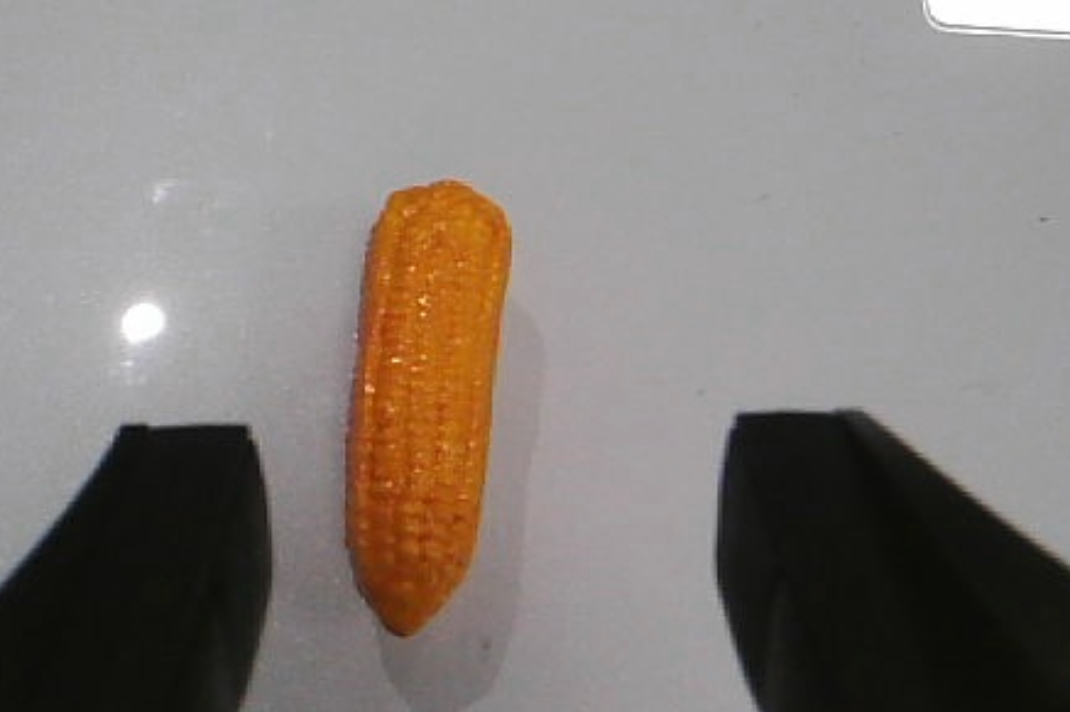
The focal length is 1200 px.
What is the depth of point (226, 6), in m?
0.486
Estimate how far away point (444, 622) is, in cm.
34.5
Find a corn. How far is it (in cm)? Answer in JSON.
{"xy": [437, 265], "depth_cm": 36.5}
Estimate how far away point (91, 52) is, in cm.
46.8
